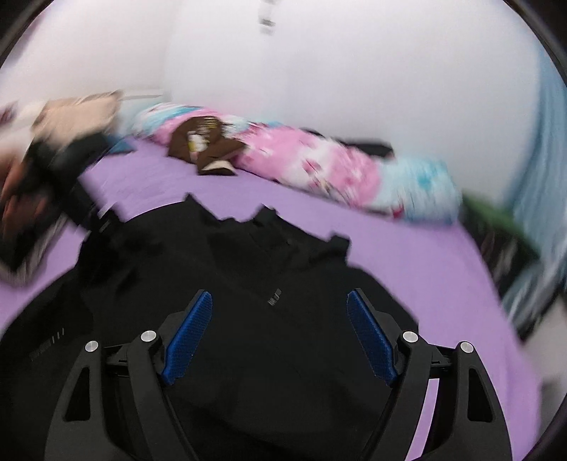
**Say the depth of the point at 279,162. (Unit: centimeters) Return JSON.**
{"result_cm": 82.4}

**Where along the depth axis is the black jacket seen at 248,269, counting from the camera (centimeters)? Return JSON.**
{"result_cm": 40.3}

**Tell me: the point at 290,319 or the point at 375,411, which is nearer the camera? Return JSON.**
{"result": "point at 375,411"}

**In the actual world, the black jacket seen at 248,269 is how far from the point at 168,351 (centimeters)? Return JSON.**
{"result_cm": 33.8}

**Q: distance between the point at 282,184 and the point at 290,319 (centimeters)? Return JSON.**
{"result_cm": 61.2}

**Give me the direct distance from the point at 375,411 to the point at 279,162. (Unit: centimeters) Return JSON.**
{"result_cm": 82.4}

**Estimate the distance between the camera and the point at 168,351. (Unit: centimeters) Return JSON.**
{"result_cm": 6.6}

**So how far away from us is the point at 182,323 in this picture (centimeters)? Return JSON.**
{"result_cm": 8.3}

